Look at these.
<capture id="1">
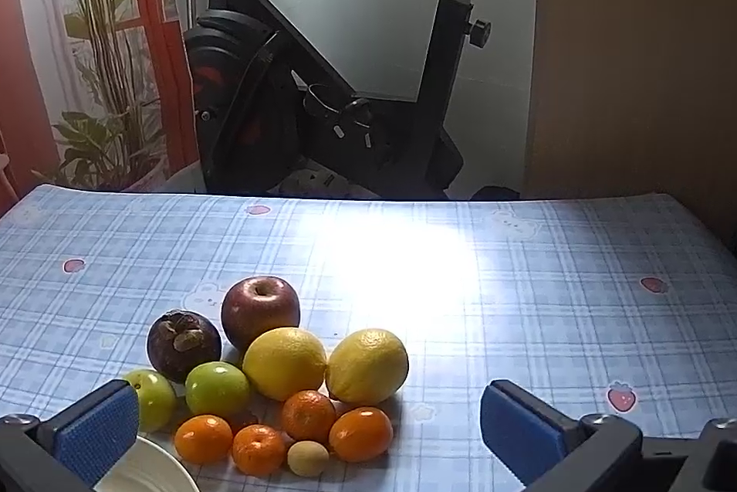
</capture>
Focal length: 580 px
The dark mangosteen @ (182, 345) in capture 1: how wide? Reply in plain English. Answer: Around 5.8 centimetres across.
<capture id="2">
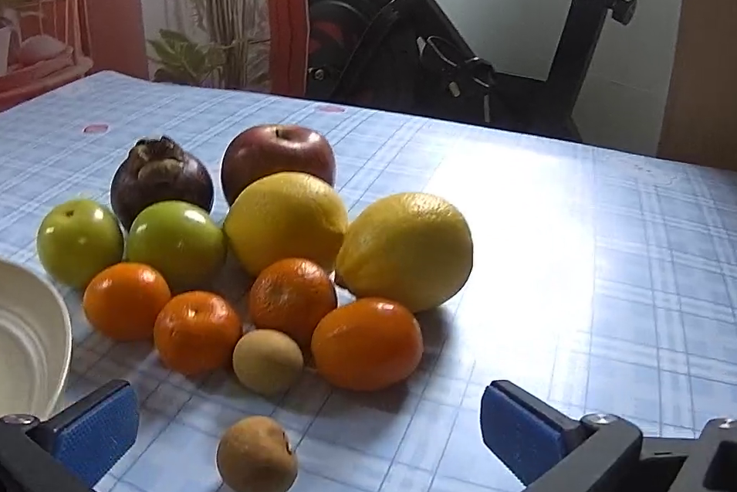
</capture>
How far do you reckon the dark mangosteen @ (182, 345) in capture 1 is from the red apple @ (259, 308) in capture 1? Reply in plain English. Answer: It comes to 6.7 centimetres.
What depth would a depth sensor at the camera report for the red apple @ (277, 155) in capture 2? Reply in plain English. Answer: The camera is 30.9 centimetres from the red apple @ (277, 155) in capture 2.
